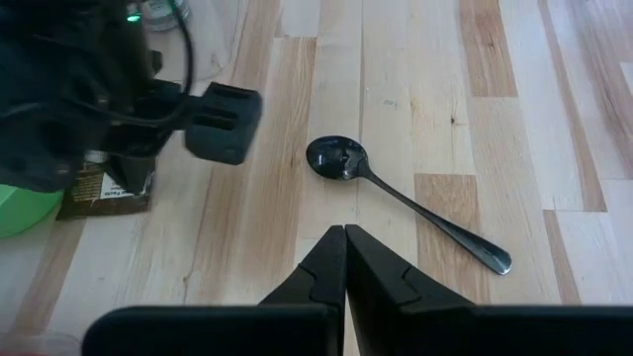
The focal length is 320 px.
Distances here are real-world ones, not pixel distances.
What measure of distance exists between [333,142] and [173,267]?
0.507 feet

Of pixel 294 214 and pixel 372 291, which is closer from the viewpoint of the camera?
pixel 372 291

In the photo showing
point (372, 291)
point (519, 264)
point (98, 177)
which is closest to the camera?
point (372, 291)

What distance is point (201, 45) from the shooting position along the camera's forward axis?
12.85 inches

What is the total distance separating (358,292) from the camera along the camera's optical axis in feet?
0.276

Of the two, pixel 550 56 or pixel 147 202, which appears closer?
pixel 147 202

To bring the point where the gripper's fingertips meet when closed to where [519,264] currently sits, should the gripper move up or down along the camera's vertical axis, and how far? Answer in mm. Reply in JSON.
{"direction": "down", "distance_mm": 38}

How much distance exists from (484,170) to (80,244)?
1.059 ft

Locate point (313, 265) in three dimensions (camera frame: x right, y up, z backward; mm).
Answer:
(-1, -20, -74)

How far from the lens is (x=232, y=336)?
0.116 feet

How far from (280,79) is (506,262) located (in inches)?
9.35

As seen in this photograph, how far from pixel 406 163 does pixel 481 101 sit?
0.089 metres

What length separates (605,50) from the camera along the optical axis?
280 millimetres

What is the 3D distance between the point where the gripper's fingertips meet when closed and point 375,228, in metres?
0.131

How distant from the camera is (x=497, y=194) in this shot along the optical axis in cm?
23.8

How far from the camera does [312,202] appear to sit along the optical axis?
0.816ft

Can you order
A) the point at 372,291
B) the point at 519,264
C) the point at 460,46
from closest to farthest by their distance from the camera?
the point at 372,291
the point at 519,264
the point at 460,46

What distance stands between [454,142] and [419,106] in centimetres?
4.4

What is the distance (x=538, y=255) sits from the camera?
218mm

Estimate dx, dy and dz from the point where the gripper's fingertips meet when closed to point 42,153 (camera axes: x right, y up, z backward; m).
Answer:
(-0.120, 0.030, -0.016)

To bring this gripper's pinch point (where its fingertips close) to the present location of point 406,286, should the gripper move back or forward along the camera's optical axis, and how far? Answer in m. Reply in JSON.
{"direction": "back", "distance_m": 0.045}

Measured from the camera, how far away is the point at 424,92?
0.918 ft

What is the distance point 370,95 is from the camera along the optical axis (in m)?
0.283

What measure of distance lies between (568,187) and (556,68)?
114mm

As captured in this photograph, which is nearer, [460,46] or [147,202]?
[147,202]

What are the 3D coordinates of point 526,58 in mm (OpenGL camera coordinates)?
(187, 110, -284)

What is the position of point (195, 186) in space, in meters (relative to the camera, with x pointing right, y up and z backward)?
(-0.101, -0.004, -0.263)
